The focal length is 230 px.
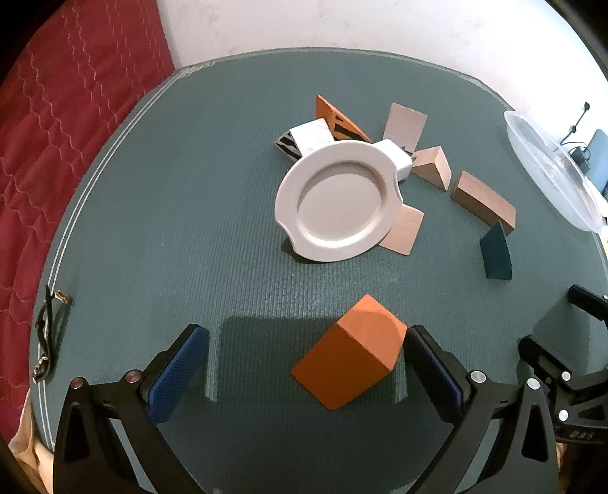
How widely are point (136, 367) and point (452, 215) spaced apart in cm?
23.2

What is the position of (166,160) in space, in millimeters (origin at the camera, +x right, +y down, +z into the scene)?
(-132, -93, 182)

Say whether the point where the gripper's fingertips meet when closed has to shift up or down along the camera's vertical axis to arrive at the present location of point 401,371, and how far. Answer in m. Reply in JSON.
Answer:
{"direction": "down", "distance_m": 0.022}

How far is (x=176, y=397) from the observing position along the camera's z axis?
0.072m

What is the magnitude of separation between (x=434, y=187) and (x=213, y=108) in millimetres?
251

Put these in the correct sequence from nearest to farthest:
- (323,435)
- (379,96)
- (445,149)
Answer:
1. (323,435)
2. (445,149)
3. (379,96)

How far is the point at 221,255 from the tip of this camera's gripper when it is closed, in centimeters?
6.1

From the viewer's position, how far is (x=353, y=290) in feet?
0.399

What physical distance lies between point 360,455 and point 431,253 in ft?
0.400

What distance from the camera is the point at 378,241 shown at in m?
0.125

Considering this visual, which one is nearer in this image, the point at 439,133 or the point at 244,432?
the point at 244,432

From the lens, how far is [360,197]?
109 mm

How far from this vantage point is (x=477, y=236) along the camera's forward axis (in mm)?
136

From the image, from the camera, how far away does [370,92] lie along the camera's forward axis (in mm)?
230

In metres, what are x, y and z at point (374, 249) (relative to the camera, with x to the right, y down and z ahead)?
(0.041, -0.004, 0.132)

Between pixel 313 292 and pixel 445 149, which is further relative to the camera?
pixel 445 149

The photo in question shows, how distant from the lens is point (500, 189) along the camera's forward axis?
15.9cm

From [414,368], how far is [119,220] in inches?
9.14

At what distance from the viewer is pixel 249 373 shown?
10.2cm

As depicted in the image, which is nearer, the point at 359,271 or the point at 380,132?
the point at 359,271

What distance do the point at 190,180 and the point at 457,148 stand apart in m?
0.254

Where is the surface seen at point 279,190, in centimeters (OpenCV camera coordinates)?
(-1.0, -2.8, 9.5)

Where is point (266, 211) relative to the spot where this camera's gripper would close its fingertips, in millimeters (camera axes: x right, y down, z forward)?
(-24, -64, 17)

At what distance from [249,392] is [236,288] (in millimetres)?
56

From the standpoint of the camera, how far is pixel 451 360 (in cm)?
7.0

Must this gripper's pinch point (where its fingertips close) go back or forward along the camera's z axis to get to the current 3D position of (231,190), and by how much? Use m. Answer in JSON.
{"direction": "forward", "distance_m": 0.027}

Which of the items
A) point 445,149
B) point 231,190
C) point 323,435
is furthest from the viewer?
point 445,149
